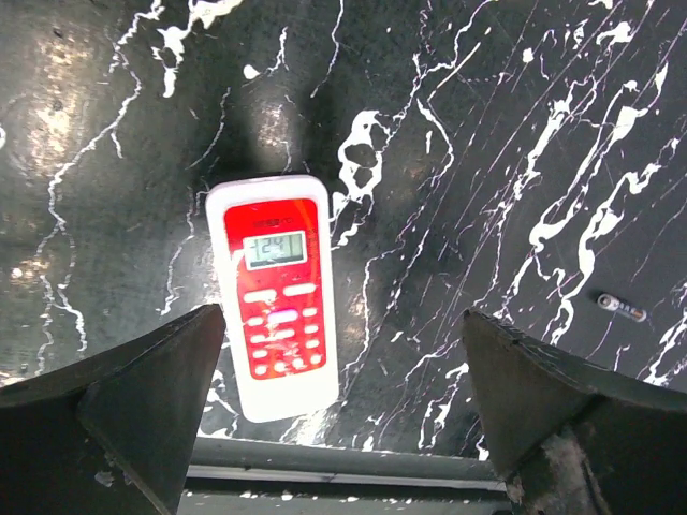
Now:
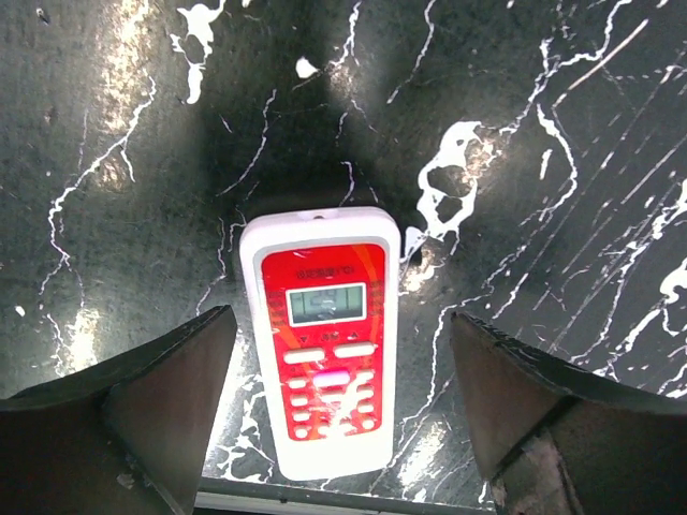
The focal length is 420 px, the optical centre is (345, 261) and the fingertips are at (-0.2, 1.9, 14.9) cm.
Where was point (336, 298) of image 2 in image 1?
[283, 245]
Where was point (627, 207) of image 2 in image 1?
[492, 175]
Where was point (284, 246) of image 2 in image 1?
[241, 201]
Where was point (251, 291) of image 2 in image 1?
[216, 240]
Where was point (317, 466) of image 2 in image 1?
[276, 405]
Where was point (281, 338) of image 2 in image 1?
[241, 281]
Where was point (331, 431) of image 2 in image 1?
[285, 368]
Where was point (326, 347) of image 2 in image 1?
[277, 287]
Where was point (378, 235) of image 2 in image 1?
[311, 193]
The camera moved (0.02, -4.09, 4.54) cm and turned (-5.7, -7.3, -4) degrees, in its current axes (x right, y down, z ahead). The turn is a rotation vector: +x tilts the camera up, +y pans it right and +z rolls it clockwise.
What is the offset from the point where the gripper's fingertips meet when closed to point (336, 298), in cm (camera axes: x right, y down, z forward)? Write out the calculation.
Match in image 1: (283, 245)
Lens distortion: small
Corrected for the turn = (283, 245) rotated by (5.7, 7.3, 4) degrees = (339, 201)
Disparity in y = 201 - 298 = -97 px
Pixels from centre = 201 - 261 = -60 px
Depth = (focal length * move down - pixels from centre * move ahead) / disparity = (420 * (-4.09) - (-60) * 4.54) / (-97) = (-1717.8 - (-272.4)) / (-97) = -1445.4 / (-97) = 14.9 cm
Right of the camera = (x - centre x) * depth / focal length = (336 - 345) * 14.9 / 420 = -0.3 cm
Down from the camera = (y - centre y) * depth / focal length = (298 - 261) * 14.9 / 420 = 1.3 cm
Offset = (right, down, depth) - fingertips = (-0.3, 1.3, 14.9) - (-0.2, 1.9, 14.9) = (-0.1, -0.6, 0.0) cm
Is that point where the fingertips would close? yes
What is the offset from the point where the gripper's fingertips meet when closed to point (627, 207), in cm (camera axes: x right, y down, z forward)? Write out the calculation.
Match in image 1: (492, 175)
Lens distortion: small
Corrected for the turn = (492, 175) rotated by (5.7, 7.3, 4) degrees = (568, 138)
Disparity in y = 138 - 207 = -69 px
Pixels from centre = 138 - 261 = -123 px
Depth = (focal length * move down - pixels from centre * move ahead) / disparity = (420 * (-4.09) - (-123) * 4.54) / (-69) = (-1717.8 - (-558.42)) / (-69) = -1159.38 / (-69) = 16.8 cm
Right of the camera ≈ 11.5 cm
Down from the camera ≈ -2.2 cm
Offset = (right, down, depth) - fingertips = (11.5, -2.2, 16.8) - (-0.2, 1.9, 14.9) = (11.7, -4.1, 1.9) cm
Is that point where the fingertips would close? no
